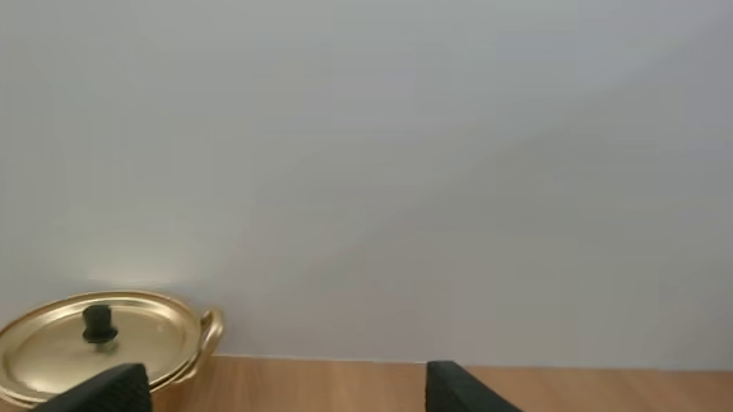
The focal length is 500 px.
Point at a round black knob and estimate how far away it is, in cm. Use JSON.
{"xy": [101, 332], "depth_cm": 42.0}
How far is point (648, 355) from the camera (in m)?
0.594
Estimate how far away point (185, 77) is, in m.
0.420
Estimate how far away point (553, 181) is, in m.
0.491
